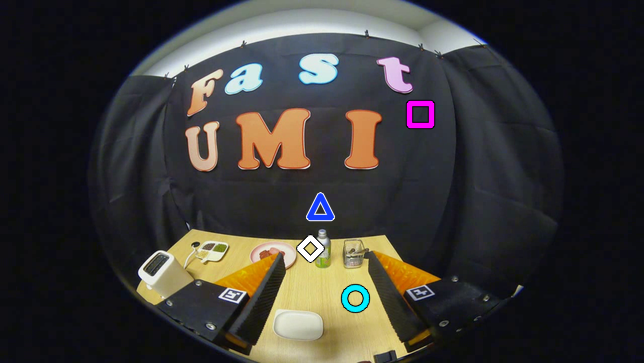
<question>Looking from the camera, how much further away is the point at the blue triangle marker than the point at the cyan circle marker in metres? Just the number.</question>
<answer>0.406</answer>
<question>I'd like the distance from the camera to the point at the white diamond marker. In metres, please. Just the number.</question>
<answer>0.721</answer>
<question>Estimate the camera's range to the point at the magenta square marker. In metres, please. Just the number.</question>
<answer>0.667</answer>
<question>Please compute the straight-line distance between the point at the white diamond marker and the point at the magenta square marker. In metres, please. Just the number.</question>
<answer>0.929</answer>
